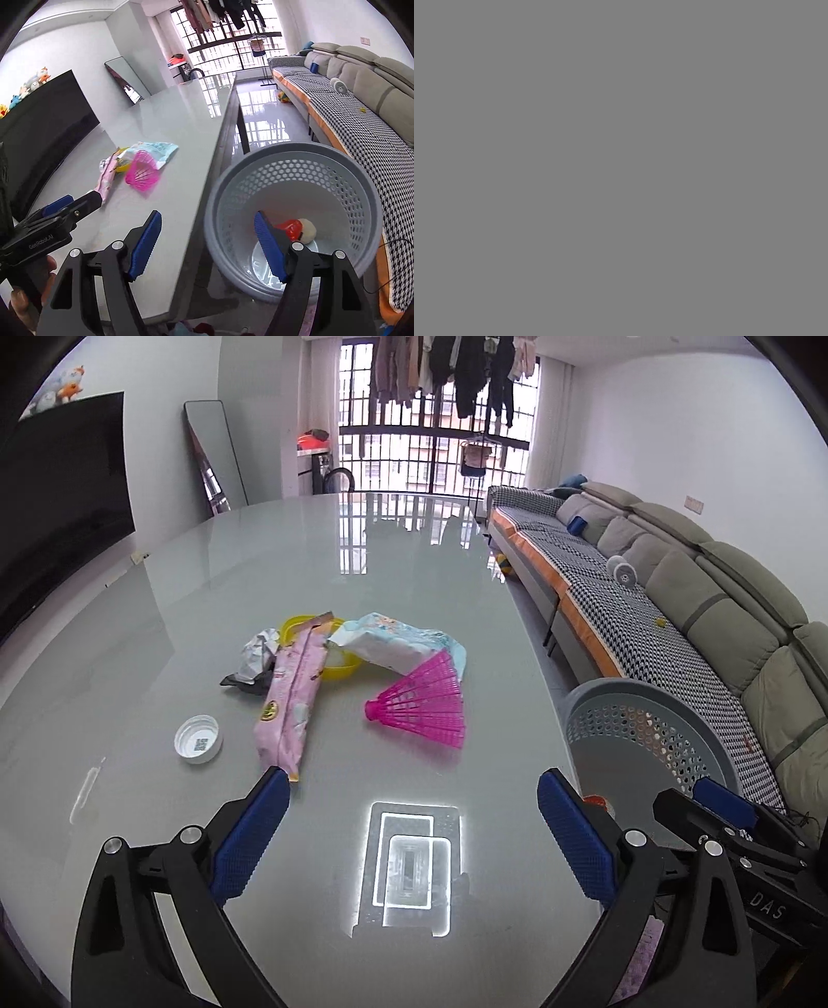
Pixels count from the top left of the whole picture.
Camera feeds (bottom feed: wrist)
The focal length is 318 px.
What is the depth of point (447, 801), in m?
0.184
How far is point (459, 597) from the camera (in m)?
0.377
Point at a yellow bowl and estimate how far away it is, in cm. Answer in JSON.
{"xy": [337, 672], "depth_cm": 23.8}
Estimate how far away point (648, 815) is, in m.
0.320
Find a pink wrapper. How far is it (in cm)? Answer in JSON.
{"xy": [292, 696], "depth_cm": 19.3}
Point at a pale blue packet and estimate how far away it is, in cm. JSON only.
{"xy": [397, 646], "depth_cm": 23.0}
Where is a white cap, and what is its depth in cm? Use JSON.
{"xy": [198, 739], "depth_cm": 20.1}
